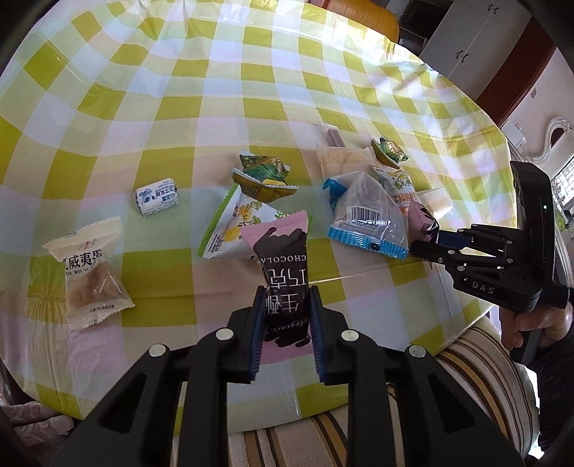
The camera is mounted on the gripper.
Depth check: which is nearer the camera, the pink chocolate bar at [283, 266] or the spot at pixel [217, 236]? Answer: The pink chocolate bar at [283, 266]
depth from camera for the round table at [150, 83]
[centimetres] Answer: 20.7 cm
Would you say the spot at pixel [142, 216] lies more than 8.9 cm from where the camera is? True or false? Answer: True
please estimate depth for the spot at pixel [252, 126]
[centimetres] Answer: 23.2 cm
